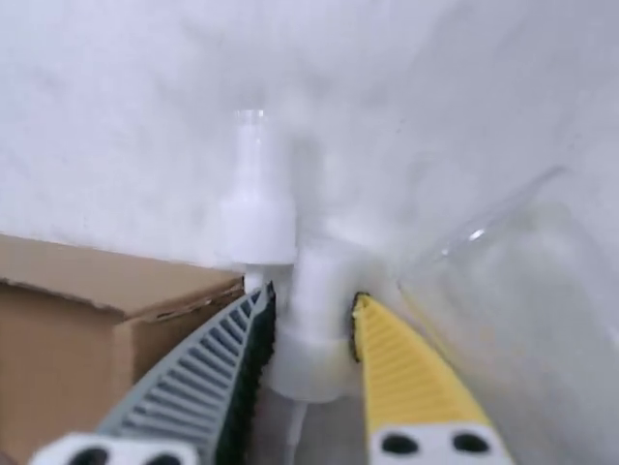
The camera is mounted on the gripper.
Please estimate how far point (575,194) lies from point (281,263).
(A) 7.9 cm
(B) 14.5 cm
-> A
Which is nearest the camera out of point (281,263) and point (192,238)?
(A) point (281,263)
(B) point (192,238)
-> A
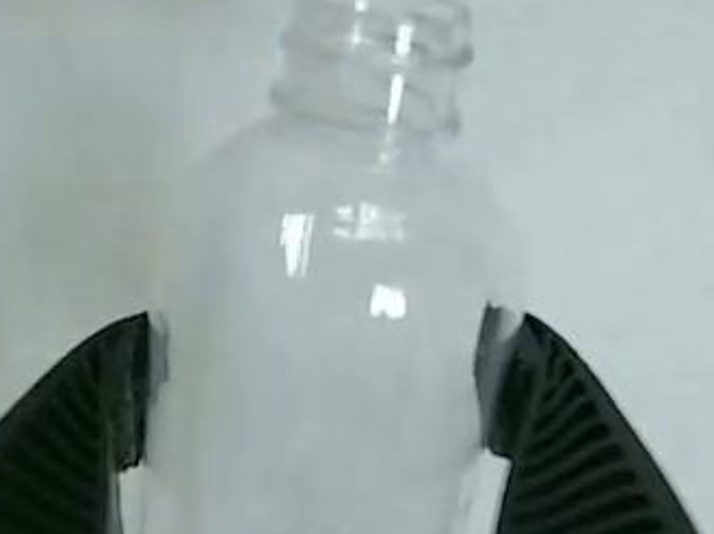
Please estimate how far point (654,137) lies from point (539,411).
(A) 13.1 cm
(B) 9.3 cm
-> B
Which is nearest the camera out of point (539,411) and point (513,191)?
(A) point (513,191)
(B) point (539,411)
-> B
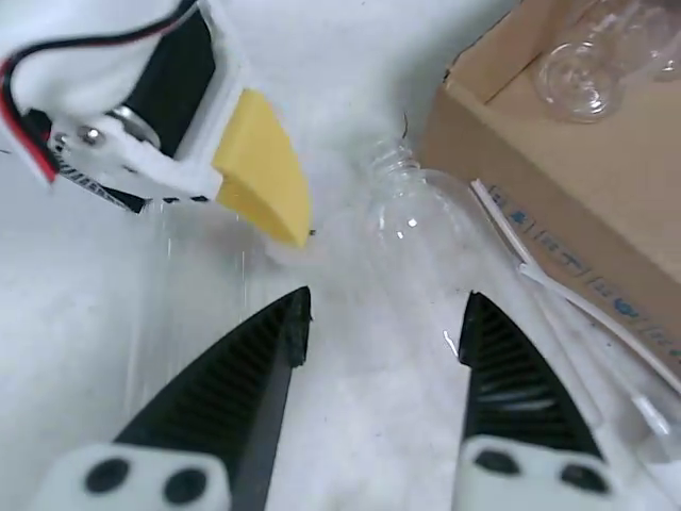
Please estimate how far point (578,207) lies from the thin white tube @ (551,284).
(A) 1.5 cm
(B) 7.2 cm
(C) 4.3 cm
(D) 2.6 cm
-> C
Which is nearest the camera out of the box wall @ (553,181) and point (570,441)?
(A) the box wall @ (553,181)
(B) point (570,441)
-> B
